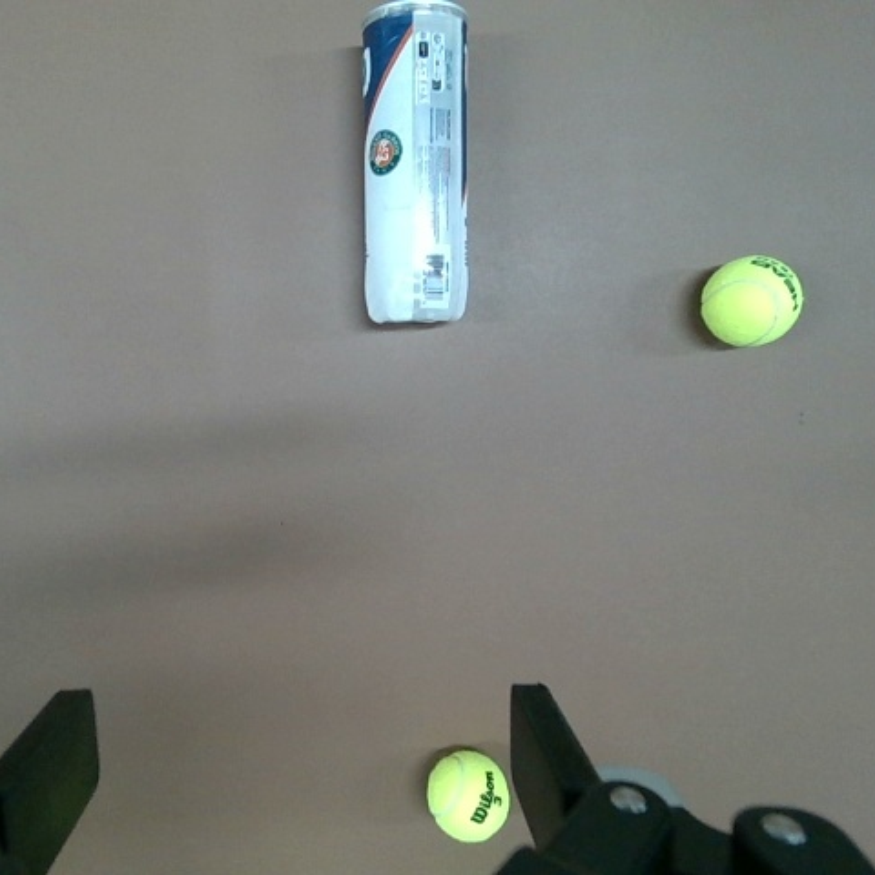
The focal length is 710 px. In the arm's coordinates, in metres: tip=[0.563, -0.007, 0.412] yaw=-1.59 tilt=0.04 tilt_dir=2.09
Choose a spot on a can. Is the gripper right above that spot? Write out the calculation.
Can: at (412, 41)
Spot straight below the gripper: (348, 445)
Offset right in the picture ≈ 0.048 m
Offset up in the picture ≈ 0.280 m
Picture right, in the arm's axes = (cos(yaw), sin(yaw)) = (cos(-1.59), sin(-1.59)) = (-0.019, -1.000)
Picture up, in the arm's axes = (-sin(yaw), cos(yaw)) = (1.000, -0.019)
Move = offset right × picture right + offset up × picture up = 0.048 × (-0.019, -1.000) + 0.280 × (1.000, -0.019) = (0.279, -0.053) m
Goal = tip + move = (0.563, -0.007) + (0.279, -0.053) = (0.842, -0.060) m
Distance to move = √(0.279² + (-0.053)²) = 0.284 m
Lined up (within 0.02 m)? 0.284 ≥ 0.02, so no
